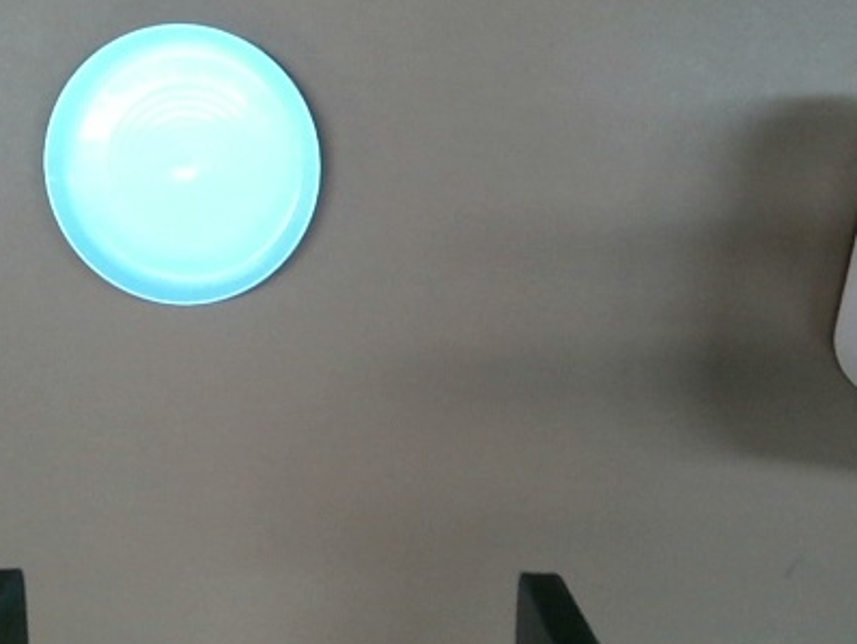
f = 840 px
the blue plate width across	7.3 in
